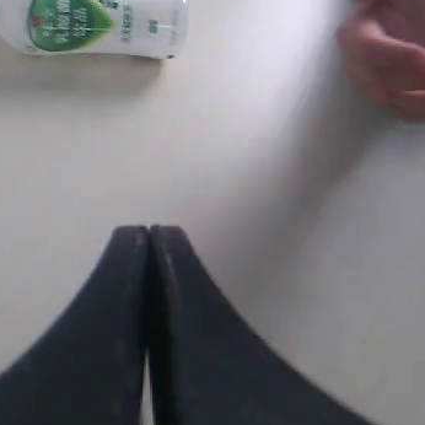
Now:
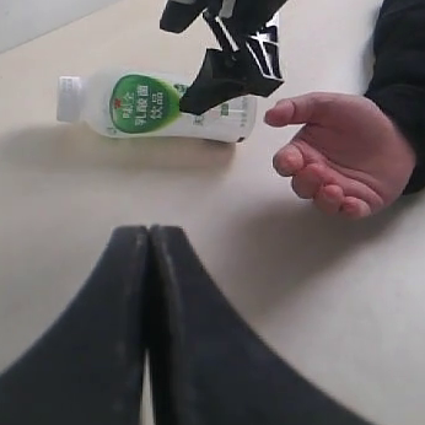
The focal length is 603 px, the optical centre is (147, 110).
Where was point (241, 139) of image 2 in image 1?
[171, 56]
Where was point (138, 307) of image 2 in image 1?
on the gripper
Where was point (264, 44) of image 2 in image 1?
moved
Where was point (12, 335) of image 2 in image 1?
out of view
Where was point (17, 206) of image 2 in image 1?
out of view
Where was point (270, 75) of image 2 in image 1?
moved
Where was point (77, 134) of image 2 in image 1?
out of view
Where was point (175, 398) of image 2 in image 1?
on the gripper
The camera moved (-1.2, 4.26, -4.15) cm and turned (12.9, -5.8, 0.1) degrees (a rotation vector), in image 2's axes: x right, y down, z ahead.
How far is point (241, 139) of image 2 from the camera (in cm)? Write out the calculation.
Same point in image 1: (171, 56)
Lens distortion: small
With the camera's turn undone = (171, 56) rotated by (-12.9, 5.8, -0.1) degrees = (233, 193)
Parallax in y = 193 − 139 = 54 px
Pixels from centre = 193 − 110 = 83 px
Depth = (focal length × move down − pixels from centre × move ahead) ÷ parallax = (603 × 4.26 − 83 × (-4.15)) ÷ 54 = (2568.78 − (-344.45)) ÷ 54 = 2913.23 ÷ 54 = 53.9 cm
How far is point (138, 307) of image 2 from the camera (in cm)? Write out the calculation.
Same point in image 1: it moves with the camera, so can't triangulate
Depth ≈ 8.7 cm
